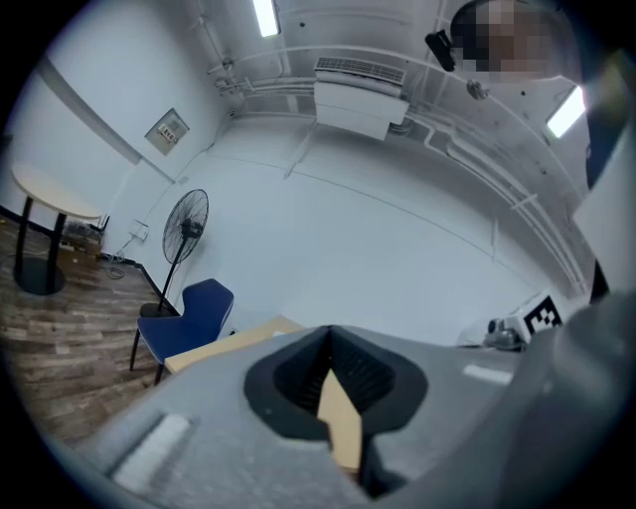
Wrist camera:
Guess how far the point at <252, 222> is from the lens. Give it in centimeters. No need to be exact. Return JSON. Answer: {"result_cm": 143}
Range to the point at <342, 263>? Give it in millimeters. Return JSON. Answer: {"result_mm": 1267}
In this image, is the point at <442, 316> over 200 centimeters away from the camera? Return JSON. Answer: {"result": false}
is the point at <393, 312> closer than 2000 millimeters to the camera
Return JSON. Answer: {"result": true}
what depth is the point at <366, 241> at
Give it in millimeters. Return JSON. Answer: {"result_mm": 1305}
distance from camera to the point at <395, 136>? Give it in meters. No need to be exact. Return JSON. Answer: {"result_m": 1.59}
